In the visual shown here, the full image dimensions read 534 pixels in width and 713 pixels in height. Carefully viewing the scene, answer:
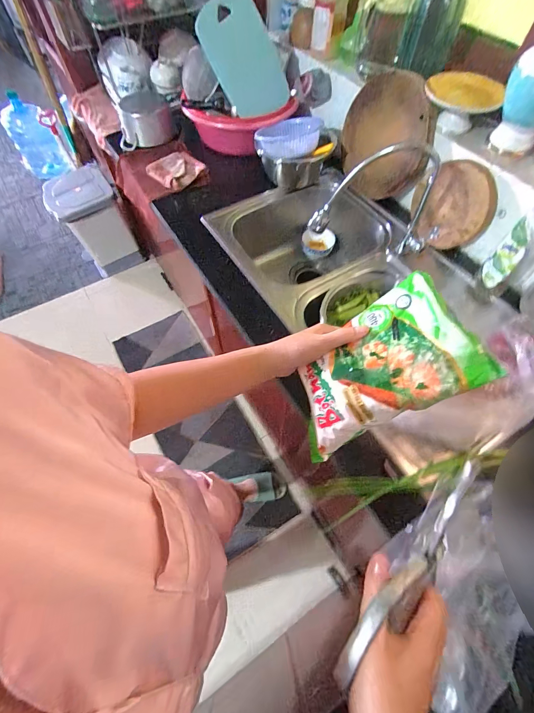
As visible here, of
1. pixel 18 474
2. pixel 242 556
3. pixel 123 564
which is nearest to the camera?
pixel 18 474

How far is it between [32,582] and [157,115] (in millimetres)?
1266

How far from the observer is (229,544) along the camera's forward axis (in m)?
1.18

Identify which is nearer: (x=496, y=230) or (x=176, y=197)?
(x=496, y=230)

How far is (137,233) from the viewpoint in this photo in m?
1.77

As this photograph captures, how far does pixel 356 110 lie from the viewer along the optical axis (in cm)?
82.0

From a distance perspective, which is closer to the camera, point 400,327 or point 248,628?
point 400,327

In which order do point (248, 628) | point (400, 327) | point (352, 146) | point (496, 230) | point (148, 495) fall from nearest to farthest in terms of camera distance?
point (148, 495) < point (400, 327) < point (496, 230) < point (352, 146) < point (248, 628)

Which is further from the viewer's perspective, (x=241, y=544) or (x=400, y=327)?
(x=241, y=544)

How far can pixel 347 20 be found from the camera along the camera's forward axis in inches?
33.41

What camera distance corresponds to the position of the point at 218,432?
1377mm

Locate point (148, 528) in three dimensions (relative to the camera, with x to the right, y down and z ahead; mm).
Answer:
(-82, 119, 217)

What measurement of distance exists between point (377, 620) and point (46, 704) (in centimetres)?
20.7

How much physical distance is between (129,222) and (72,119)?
0.82 m

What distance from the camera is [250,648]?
1.00 metres

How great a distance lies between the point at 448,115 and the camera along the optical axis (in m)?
0.71

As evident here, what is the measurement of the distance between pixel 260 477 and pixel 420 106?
1252 mm

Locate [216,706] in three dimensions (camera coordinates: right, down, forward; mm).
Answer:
(-143, 990, 890)

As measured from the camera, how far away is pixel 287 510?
1.23 meters

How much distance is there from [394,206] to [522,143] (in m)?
0.29

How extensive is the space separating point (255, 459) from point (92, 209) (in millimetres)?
1448

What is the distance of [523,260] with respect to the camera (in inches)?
26.92

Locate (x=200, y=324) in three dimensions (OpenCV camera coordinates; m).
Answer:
(-0.366, -0.177, 1.741)
